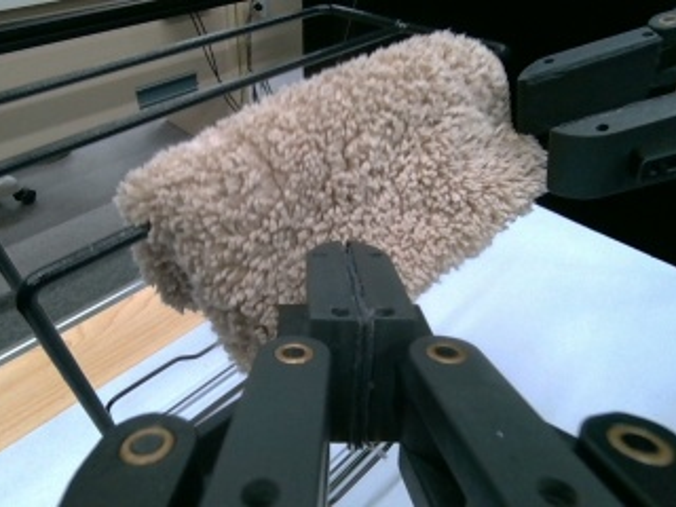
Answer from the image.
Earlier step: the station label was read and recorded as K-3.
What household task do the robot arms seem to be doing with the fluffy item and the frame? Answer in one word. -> Hanging
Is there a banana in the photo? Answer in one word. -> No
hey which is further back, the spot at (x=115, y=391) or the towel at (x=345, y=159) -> spot at (x=115, y=391)
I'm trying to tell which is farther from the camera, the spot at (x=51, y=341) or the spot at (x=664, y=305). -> spot at (x=664, y=305)
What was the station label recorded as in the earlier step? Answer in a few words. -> K-3
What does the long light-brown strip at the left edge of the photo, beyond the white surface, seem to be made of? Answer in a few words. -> Wood or wood laminate
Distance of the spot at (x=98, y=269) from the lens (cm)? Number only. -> 133.7
